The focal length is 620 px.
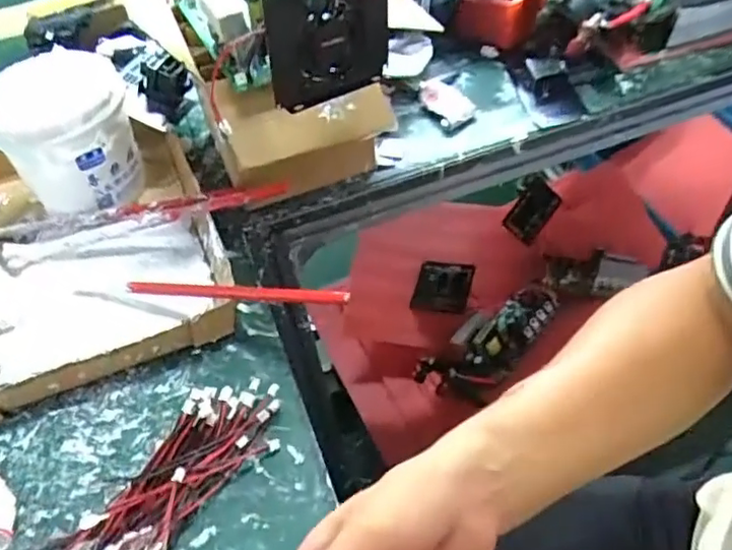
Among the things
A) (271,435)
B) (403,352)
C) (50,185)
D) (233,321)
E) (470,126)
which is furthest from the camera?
(403,352)

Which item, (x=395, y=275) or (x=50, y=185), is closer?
(x=50, y=185)

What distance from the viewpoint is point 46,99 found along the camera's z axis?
527mm

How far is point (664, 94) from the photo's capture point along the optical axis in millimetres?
645

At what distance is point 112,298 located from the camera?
1.759 ft

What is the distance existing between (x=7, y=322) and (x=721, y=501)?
0.612 meters

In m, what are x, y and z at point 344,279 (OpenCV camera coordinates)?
(-0.039, 0.007, 1.121)

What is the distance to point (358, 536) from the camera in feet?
0.894

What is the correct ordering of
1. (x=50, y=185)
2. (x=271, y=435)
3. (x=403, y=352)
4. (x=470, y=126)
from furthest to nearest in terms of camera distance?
(x=403, y=352)
(x=470, y=126)
(x=50, y=185)
(x=271, y=435)

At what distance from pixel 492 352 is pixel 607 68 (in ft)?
1.508

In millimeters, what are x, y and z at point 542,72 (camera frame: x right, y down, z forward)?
(181, -207, 645)

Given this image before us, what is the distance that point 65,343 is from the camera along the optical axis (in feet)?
1.698

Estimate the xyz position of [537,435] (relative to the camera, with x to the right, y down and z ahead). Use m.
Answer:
(0.094, 0.088, 0.343)

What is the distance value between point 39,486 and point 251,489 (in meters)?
0.155

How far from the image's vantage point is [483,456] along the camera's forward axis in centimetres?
32.8

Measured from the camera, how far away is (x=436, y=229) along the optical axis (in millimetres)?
1098

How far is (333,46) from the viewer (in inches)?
17.17

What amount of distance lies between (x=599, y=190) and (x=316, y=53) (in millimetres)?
843

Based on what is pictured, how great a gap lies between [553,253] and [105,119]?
0.782 metres

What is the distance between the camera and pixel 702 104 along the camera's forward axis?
2.229 feet

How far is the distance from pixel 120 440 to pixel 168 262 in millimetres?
176

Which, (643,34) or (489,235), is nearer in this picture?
(643,34)

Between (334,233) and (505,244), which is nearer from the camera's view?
(334,233)
